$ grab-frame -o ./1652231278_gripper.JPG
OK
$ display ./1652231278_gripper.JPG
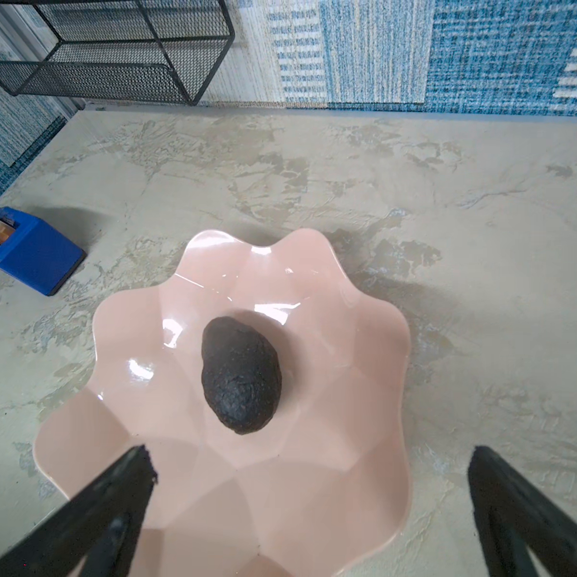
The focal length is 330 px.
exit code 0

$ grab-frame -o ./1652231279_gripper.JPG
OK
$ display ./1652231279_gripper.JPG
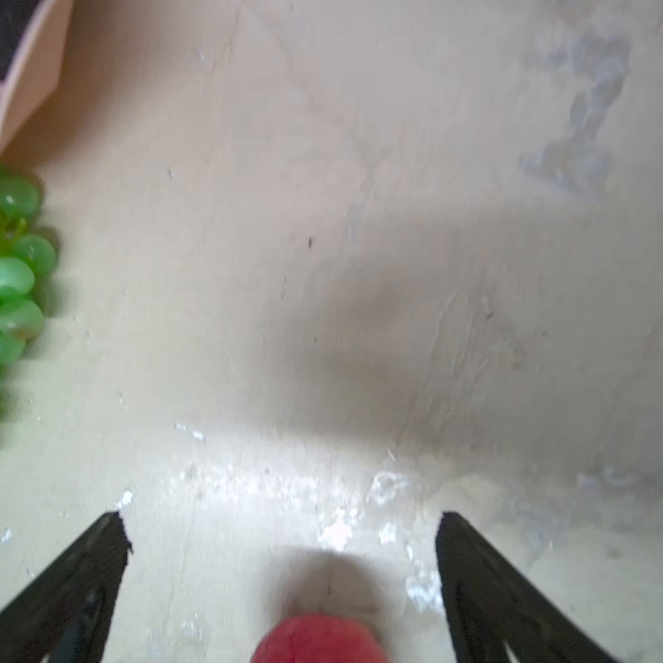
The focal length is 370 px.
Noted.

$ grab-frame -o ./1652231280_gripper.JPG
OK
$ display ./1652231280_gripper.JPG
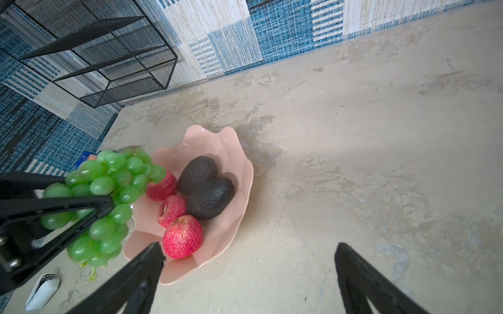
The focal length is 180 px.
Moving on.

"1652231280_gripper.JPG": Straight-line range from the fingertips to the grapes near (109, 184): 17.7 centimetres.
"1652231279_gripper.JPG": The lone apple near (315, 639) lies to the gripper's right.
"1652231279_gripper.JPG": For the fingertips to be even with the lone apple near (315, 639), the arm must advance 1.2 centimetres.
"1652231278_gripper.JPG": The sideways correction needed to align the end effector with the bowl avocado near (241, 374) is 4.5 centimetres to the left.
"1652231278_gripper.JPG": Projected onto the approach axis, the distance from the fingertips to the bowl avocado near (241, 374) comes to 11.1 centimetres.
